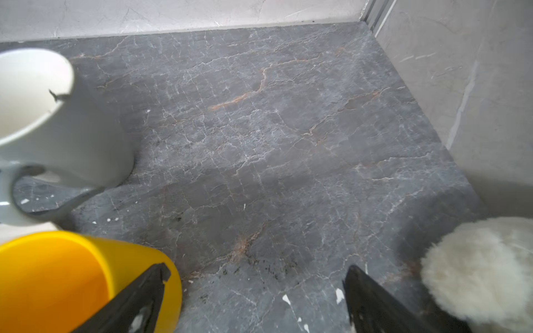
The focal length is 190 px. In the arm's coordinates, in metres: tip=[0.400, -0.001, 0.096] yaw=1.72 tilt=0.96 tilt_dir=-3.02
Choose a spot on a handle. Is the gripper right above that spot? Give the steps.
Handle: at (50, 215)
Spot straight below the gripper: (254, 274)
Offset right in the picture ~ -0.201 m
Offset up in the picture ~ 0.045 m
Picture right, in the arm's axes = (cos(yaw), sin(yaw)) = (cos(1.72), sin(1.72)) = (-0.149, 0.989)
Picture up, in the arm's axes = (-sin(yaw), cos(yaw)) = (-0.989, -0.149)
Move = offset right * picture right + offset up * picture up = -0.201 * (-0.149, 0.989) + 0.045 * (-0.989, -0.149) = (-0.015, -0.205) m
New position = tip + move = (0.400, -0.001) + (-0.015, -0.205) = (0.385, -0.206) m
Length of the move = sqrt((-0.015)**2 + (-0.205)**2) = 0.206 m
Lined up (within 0.02 m)? 0.206 >= 0.02, so no
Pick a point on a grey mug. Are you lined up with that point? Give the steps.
Grey mug: at (63, 142)
Spot straight below the gripper: (254, 274)
Offset right in the picture ~ -0.132 m
Offset up in the picture ~ 0.072 m
Picture right, in the arm's axes = (cos(yaw), sin(yaw)) = (cos(1.72), sin(1.72)) = (-0.149, 0.989)
Picture up, in the arm's axes = (-sin(yaw), cos(yaw)) = (-0.989, -0.149)
Move = offset right * picture right + offset up * picture up = -0.132 * (-0.149, 0.989) + 0.072 * (-0.989, -0.149) = (-0.052, -0.141) m
New position = tip + move = (0.400, -0.001) + (-0.052, -0.141) = (0.348, -0.142) m
Length of the move = sqrt((-0.052)**2 + (-0.141)**2) = 0.150 m
Lined up (within 0.02 m)? 0.150 >= 0.02, so no
